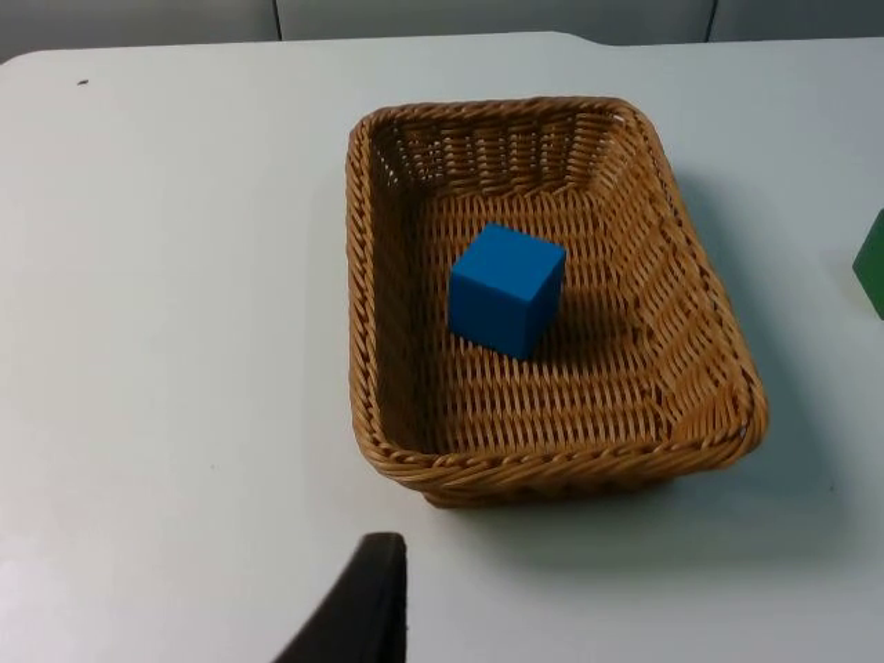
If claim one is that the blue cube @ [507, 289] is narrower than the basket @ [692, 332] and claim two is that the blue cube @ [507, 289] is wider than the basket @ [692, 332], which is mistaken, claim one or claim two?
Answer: claim two
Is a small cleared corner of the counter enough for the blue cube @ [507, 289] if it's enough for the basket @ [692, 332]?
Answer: yes
